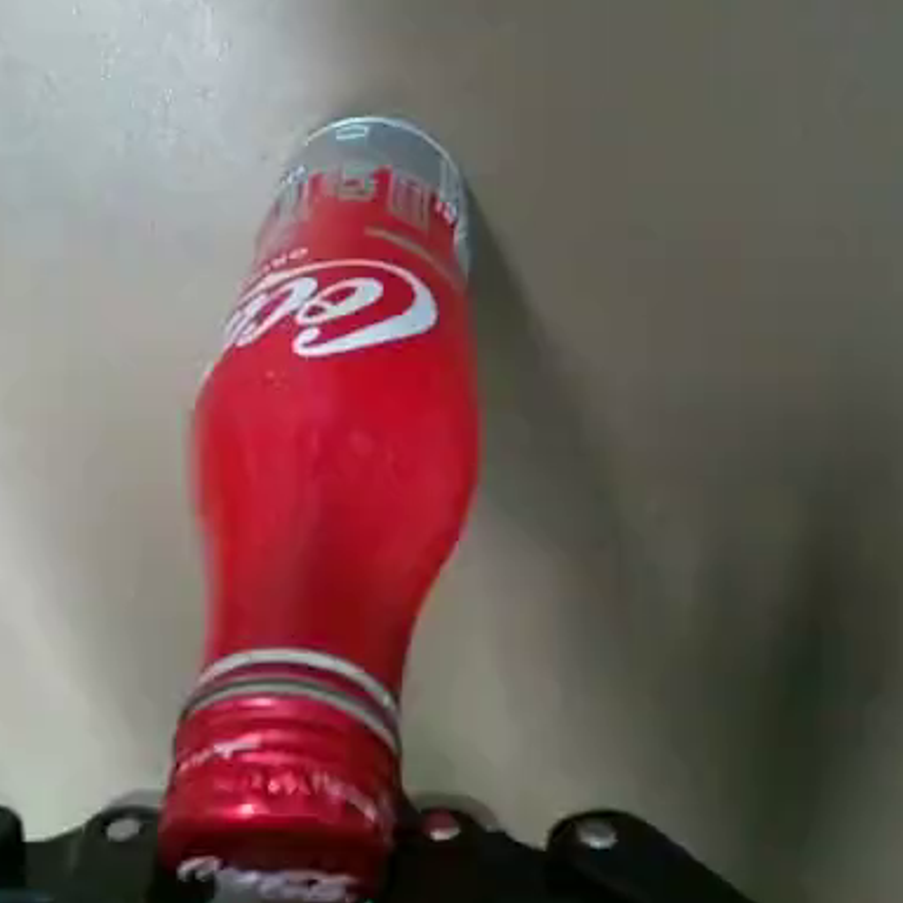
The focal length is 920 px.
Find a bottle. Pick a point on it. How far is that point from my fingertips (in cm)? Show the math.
Where the fingertips would meet: pixel (320, 756), depth ≈ 15.6 cm
Bottle: pixel (335, 424), depth ≈ 13.7 cm
Forward = object depth − fingertip depth = 13.7 − 15.6 = -1.9 cm
Right of the fingertips ≈ 0.3 cm
Down from the fingertips ≈ -5.6 cm
Distance = √(forward² + right² + down²) = √((-1.9)² + 0.3² + (-5.6)²) = 5.9 cm
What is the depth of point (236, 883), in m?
0.104
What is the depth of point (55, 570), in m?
0.350
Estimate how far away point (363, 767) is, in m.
0.106
